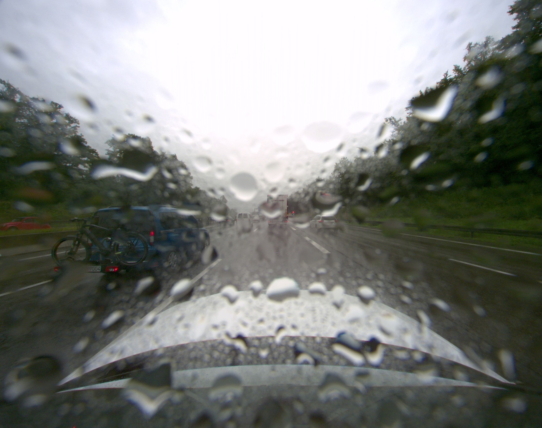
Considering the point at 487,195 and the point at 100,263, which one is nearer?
the point at 100,263

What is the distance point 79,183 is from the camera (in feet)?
149

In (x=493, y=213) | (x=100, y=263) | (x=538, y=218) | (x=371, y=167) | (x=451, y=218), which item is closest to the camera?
(x=100, y=263)

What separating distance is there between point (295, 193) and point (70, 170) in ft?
151

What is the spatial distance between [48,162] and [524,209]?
73548mm

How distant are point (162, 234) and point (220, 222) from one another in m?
25.3

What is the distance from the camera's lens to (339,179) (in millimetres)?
53606

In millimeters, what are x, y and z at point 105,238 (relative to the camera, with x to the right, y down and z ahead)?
(-3376, 509, 4044)

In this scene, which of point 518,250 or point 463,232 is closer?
point 518,250

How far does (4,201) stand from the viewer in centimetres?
2892

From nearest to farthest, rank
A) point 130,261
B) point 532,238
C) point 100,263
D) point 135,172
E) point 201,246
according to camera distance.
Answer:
1. point 100,263
2. point 130,261
3. point 201,246
4. point 532,238
5. point 135,172

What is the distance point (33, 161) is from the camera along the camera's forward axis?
40.6m

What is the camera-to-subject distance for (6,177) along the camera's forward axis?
35.1 meters

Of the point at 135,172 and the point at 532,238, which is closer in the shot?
the point at 532,238

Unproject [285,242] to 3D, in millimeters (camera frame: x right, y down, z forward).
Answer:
(1274, 3587, 24957)

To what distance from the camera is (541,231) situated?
341 inches

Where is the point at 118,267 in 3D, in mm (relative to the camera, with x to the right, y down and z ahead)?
(-2985, 1029, 3864)

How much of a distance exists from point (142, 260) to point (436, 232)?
17.9 metres

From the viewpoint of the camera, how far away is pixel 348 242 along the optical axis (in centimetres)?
1071

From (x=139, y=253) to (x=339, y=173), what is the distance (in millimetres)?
52808

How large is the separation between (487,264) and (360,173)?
38.3 metres

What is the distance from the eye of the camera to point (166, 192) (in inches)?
3081

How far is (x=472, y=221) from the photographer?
1416 centimetres
